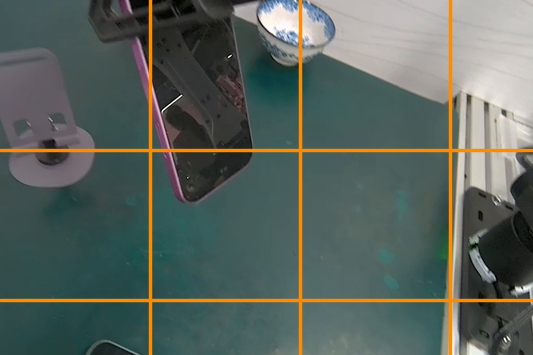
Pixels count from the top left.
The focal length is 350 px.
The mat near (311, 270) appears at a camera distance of 358 millimetres.
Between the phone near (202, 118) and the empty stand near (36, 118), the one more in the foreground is the phone.
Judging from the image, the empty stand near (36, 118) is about 128 millimetres long.
